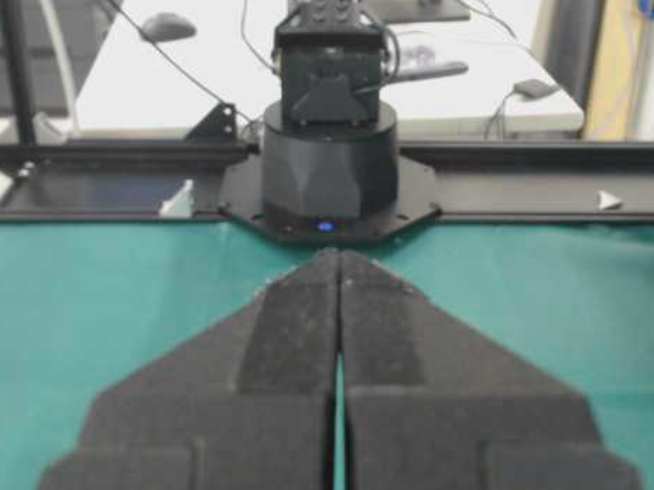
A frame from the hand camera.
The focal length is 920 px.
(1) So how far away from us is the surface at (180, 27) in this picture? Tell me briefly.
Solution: Somewhere near 1331 mm.
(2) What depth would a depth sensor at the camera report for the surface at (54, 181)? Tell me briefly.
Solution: 889 mm or so.
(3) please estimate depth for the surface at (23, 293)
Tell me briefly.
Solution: Somewhere near 711 mm.
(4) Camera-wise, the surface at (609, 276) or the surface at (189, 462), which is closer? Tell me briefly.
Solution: Looks like the surface at (189, 462).
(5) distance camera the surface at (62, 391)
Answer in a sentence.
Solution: The depth is 604 mm.
